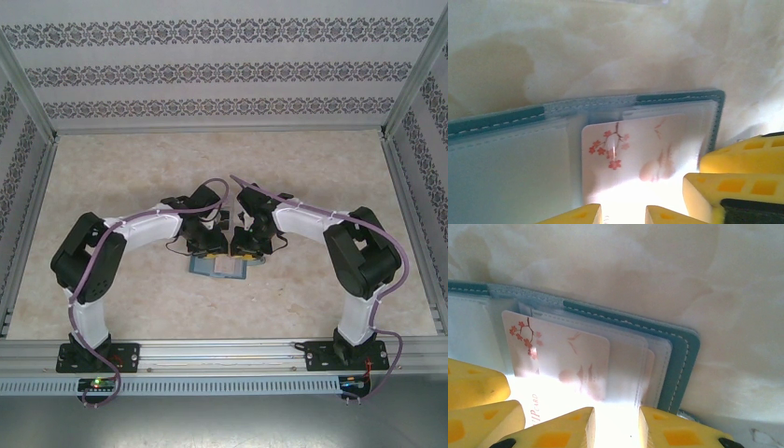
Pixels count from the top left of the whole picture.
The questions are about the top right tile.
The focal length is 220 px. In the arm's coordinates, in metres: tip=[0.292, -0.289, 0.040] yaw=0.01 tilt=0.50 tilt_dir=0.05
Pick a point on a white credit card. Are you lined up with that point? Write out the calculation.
White credit card: pixel (637, 156)
Spot straight below the gripper: (603, 186)
Error right in the picture ≈ 0.019 m
Error up in the picture ≈ 0.012 m
Picture right, in the arm's axes = (cos(yaw), sin(yaw)) = (cos(0.01), sin(0.01)) = (1.000, 0.010)
Picture up, in the arm's axes = (-sin(yaw), cos(yaw)) = (-0.010, 1.000)
Move = error right × picture right + error up × picture up = 0.019 × (1.000, 0.010) + 0.012 × (-0.010, 1.000) = (0.019, 0.012) m
Goal = tip + move = (0.292, -0.289) + (0.019, 0.012) = (0.311, -0.277) m
Distance to move = √(0.019² + 0.012²) = 0.022 m
Lined up (within 0.02 m)? 0.022 ≥ 0.02, so no
